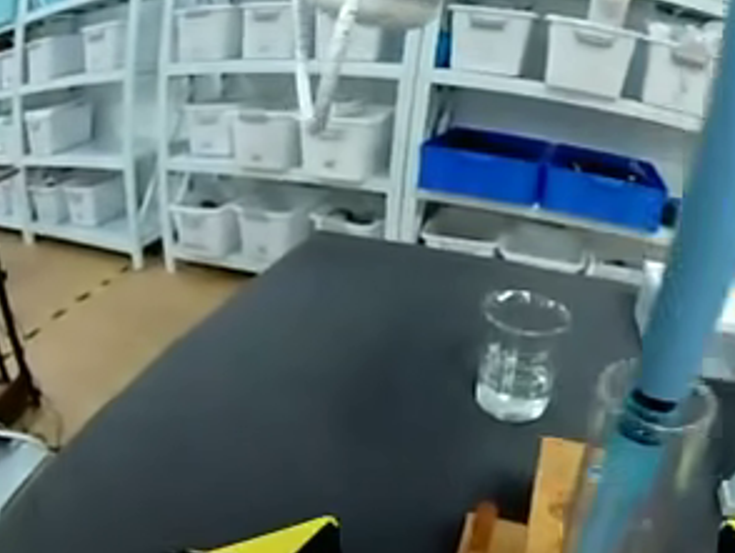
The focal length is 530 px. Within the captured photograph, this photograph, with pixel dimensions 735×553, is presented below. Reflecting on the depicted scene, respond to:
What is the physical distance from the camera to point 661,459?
0.070 meters

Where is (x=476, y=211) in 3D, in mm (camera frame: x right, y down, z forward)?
(447, -275, 2177)

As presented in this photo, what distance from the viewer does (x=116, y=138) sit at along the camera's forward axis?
2.963 m

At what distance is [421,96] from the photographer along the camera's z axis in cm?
176.9

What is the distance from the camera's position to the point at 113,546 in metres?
0.271

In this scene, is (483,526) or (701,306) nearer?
(701,306)

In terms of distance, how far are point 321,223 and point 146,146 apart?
1221 millimetres

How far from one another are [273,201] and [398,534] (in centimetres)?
222.0

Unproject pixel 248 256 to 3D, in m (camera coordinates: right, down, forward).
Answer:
(-0.534, -0.096, 2.318)

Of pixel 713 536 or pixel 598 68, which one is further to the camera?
pixel 598 68

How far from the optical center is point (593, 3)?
1.327 m

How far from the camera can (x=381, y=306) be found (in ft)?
1.805

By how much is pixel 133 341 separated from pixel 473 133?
1.638 metres

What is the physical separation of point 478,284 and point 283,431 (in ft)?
1.056

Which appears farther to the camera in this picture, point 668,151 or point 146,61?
point 146,61

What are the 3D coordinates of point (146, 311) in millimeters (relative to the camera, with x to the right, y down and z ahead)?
(-986, 119, 2176)

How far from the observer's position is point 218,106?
214.1 cm

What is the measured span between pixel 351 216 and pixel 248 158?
1.641 feet

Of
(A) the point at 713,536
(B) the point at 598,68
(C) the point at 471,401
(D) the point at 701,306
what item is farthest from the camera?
(B) the point at 598,68

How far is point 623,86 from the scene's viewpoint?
158.9 centimetres

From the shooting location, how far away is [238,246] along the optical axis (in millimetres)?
2397

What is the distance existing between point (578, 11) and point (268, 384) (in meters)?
2.000

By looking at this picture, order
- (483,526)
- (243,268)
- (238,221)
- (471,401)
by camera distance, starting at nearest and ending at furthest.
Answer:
(483,526)
(471,401)
(238,221)
(243,268)
